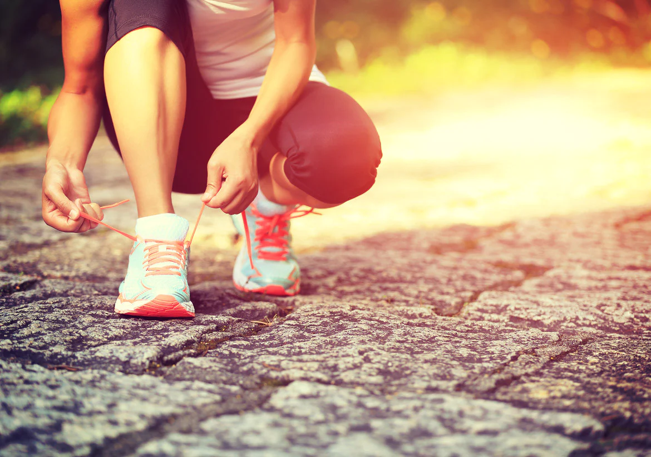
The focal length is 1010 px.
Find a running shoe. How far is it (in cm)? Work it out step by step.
Pixel: (154, 276)
Edges: (127, 199), (167, 317)
Apparent size = sqrt((167 - 127)^2 + (317 - 199)^2) = 125 px
Actual size ≈ 14.8 cm
Depth = focal length * actual size / apparent size = 1010 * 14.8 / 125 = 119.6 cm
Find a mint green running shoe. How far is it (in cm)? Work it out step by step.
Pixel: (267, 250)
Edges: (267, 200), (267, 293)
Apparent size = 293 - 200 = 93 px
Actual size ≈ 13.1 cm
Depth = focal length * actual size / apparent size = 1010 * 13.1 / 93 = 142.3 cm
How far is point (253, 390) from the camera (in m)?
1.011
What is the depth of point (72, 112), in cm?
131.0
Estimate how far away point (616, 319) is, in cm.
128.4
